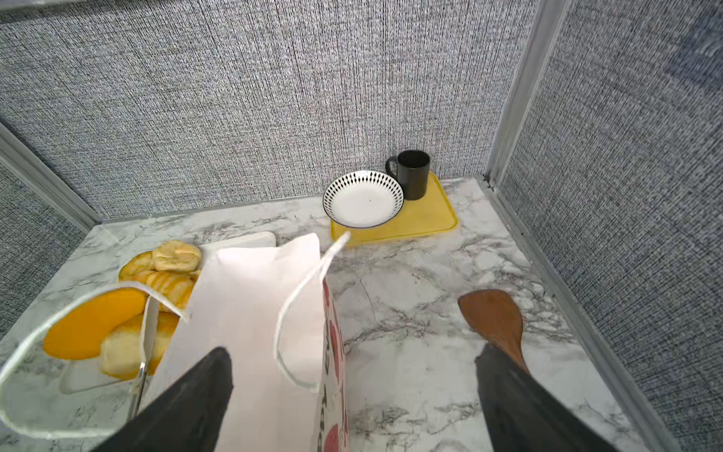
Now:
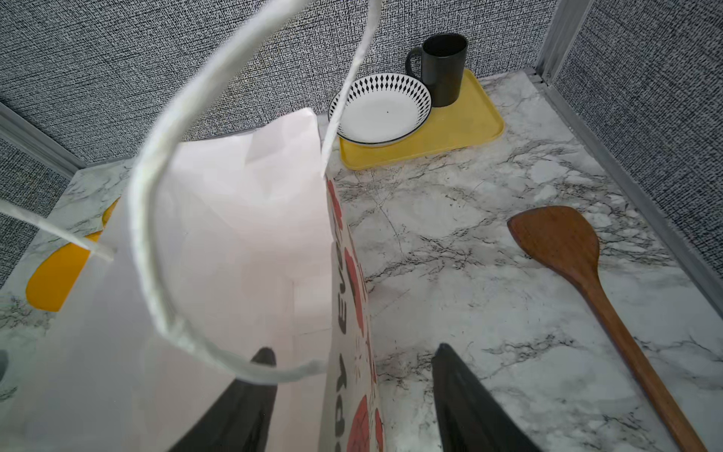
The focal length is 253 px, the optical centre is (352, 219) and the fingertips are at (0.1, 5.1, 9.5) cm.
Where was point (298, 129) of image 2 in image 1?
[308, 247]
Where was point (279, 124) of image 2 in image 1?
[296, 242]
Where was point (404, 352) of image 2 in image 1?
[372, 408]
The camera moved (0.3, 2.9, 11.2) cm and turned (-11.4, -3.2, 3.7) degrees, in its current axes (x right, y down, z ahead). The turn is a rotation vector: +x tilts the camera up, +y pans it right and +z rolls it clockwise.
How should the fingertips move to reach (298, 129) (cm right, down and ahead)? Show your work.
Match in image 1: (308, 247)
Lens distortion: small, but non-square pixels can throw off triangulation
Depth by eye ≈ 15.9 cm
Right of the camera ≈ -3.4 cm
Down from the camera ≈ -5.3 cm
From the fingertips = (right, down, depth) - fingertips = (-3.4, -5.3, 15.9) - (0.1, 5.1, 9.5) = (-3.5, -10.4, 6.4) cm
Between the fingers? no
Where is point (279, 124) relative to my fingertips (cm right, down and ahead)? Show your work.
Match in image 1: (296, 242)
Lens distortion: small, but non-square pixels can throw off triangulation
Depth by eye ≈ 15.8 cm
Right of the camera ≈ -4.5 cm
Down from the camera ≈ -5.5 cm
From the fingertips = (right, down, depth) - fingertips = (-4.5, -5.5, 15.8) - (0.1, 5.1, 9.5) = (-4.6, -10.6, 6.3) cm
Between the fingers? no
